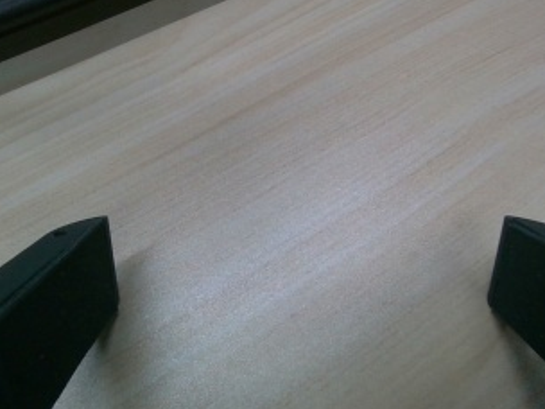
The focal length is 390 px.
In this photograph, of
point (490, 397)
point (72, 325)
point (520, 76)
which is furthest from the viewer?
point (520, 76)

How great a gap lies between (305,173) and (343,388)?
66 millimetres

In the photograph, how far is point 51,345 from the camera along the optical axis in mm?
65

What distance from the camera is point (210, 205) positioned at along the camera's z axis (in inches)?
4.93

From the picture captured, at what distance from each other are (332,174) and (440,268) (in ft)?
0.143

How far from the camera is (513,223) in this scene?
84mm

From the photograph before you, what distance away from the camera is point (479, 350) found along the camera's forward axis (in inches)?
4.15

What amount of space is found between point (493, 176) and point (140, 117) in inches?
4.91

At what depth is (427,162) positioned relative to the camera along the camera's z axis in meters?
0.133

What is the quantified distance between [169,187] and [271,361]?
2.49 inches

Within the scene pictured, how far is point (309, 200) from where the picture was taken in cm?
12.6

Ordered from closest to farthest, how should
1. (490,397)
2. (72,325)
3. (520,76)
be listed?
(72,325) < (490,397) < (520,76)

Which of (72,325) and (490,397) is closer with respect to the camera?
(72,325)

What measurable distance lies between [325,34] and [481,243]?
10.1 centimetres

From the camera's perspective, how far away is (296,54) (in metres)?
0.156

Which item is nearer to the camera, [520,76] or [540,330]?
[540,330]

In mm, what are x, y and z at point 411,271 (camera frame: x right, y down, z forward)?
(41, 20, 115)

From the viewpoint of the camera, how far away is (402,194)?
127 mm

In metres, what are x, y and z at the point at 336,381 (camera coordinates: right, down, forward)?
(0.017, 0.046, 0.102)

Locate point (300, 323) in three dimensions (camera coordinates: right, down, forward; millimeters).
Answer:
(8, 33, 108)

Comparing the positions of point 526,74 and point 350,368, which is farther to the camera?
point 526,74

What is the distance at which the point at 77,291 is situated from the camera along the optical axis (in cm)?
7.4

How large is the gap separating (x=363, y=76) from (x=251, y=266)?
87 millimetres
